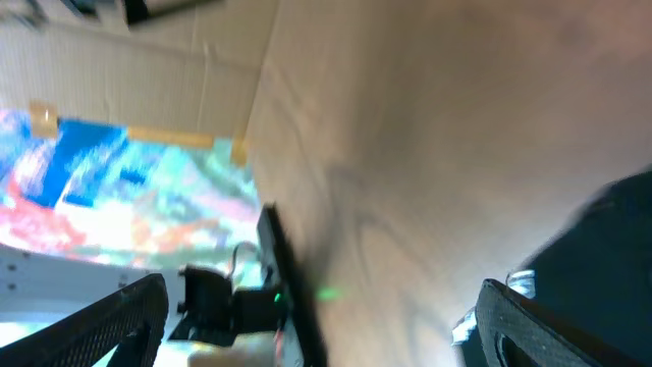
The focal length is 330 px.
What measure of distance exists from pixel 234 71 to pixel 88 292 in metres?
0.623

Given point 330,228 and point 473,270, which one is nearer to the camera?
point 473,270

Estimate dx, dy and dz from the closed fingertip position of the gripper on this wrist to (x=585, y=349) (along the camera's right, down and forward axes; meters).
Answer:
(0.047, -0.005, -0.036)

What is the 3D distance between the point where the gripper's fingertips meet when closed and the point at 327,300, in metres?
0.331

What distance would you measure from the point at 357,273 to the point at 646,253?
263 millimetres

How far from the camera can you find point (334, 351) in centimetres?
38.0

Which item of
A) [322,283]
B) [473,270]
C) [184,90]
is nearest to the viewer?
[473,270]

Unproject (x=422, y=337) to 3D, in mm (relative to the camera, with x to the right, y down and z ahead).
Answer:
(79, 124, 262)

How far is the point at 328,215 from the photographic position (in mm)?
427

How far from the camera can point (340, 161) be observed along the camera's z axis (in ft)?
1.359

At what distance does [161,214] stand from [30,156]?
34.2 centimetres

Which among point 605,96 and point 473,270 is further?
point 473,270

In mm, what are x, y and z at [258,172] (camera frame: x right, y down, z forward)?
(-147, -21, 753)

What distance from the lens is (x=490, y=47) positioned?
0.767 ft

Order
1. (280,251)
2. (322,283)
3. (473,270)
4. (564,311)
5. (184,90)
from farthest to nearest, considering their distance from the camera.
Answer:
(184,90)
(280,251)
(322,283)
(473,270)
(564,311)

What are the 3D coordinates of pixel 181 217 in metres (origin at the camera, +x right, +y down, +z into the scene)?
(-0.442, 0.112, 1.032)

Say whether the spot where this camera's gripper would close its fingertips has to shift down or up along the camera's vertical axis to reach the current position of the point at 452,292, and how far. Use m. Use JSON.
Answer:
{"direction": "down", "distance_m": 0.046}

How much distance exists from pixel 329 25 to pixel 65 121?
2.240ft

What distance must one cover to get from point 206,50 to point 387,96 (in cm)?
59.1

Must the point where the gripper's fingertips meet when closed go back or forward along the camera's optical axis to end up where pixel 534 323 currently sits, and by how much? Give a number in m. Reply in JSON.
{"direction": "back", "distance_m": 0.027}

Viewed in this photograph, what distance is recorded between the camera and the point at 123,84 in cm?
75.9

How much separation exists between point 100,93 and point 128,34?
0.513 feet

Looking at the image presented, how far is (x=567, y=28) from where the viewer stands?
0.618 feet

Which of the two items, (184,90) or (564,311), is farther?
(184,90)

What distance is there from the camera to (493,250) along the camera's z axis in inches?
8.47

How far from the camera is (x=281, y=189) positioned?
1.958 ft

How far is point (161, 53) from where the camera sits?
0.745 metres
